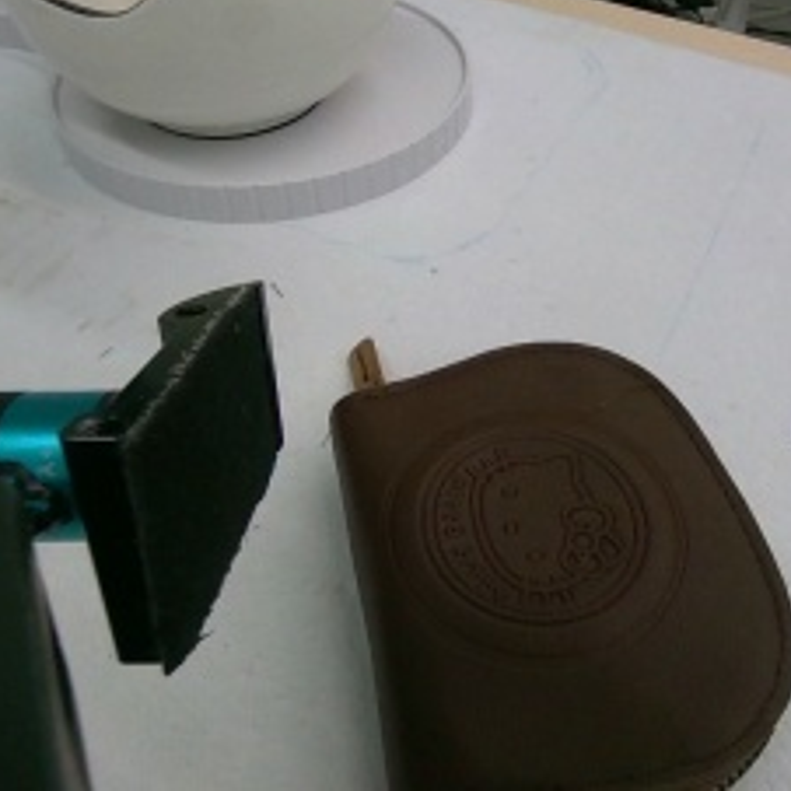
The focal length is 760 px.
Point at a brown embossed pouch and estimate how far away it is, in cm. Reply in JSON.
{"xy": [575, 600], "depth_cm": 14.5}
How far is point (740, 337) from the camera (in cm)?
23.4
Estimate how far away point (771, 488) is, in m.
0.20
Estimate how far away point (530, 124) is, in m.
0.32
